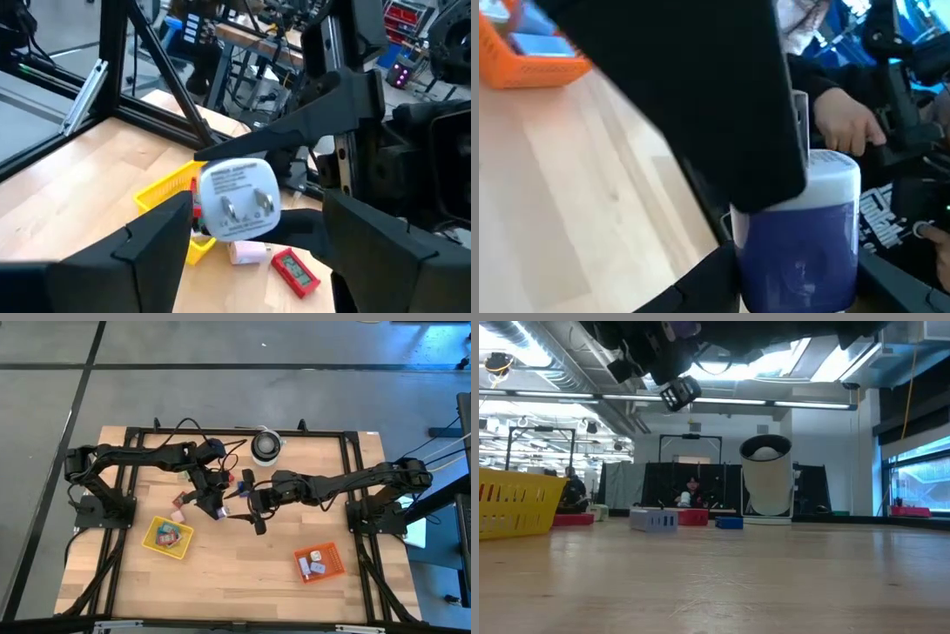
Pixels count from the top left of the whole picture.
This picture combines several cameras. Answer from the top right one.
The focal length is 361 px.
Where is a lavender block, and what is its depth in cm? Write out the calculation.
Pixel: (799, 241)
Opposite edges: (734, 234), (858, 234)
Size in the image = 858 - 734 = 124 px
True size ≈ 2.7 cm
Depth = focal length × true size / size in the image = 361 × 2.7 / 124 = 7.9 cm
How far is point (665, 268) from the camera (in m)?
0.374
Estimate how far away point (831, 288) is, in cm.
7.8
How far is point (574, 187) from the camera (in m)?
0.341
